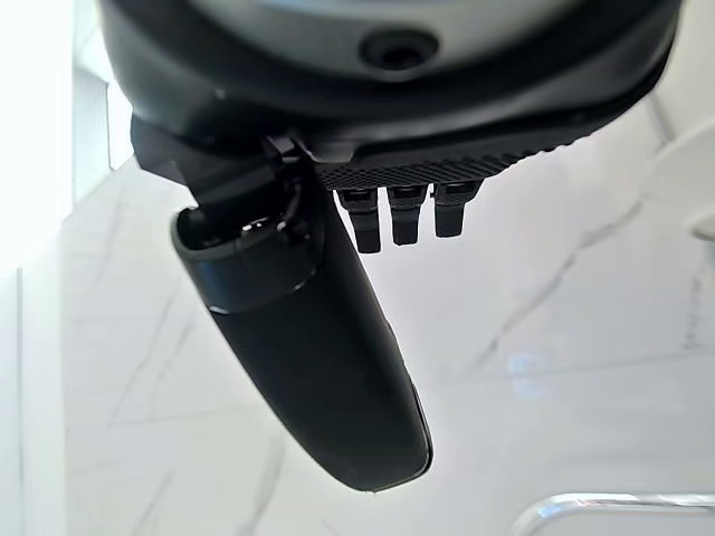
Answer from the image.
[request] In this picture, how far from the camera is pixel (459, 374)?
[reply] Seen from the camera, pixel (459, 374) lies at a depth of 51 cm.
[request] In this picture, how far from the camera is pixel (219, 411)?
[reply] Seen from the camera, pixel (219, 411) lies at a depth of 72 cm.
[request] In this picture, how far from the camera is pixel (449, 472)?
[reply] Seen from the camera, pixel (449, 472) lies at a depth of 50 cm.
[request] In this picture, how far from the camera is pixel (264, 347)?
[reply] Seen from the camera, pixel (264, 347) lies at a depth of 7 cm.
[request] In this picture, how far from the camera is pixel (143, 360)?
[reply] Seen from the camera, pixel (143, 360) lies at a depth of 89 cm.
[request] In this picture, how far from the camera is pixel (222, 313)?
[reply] Seen from the camera, pixel (222, 313) lies at a depth of 6 cm.
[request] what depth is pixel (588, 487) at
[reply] In camera coordinates, pixel (588, 487) has a depth of 42 cm.
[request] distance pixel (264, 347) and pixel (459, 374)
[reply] The vector from pixel (264, 347) to pixel (459, 374) has a length of 49 cm.
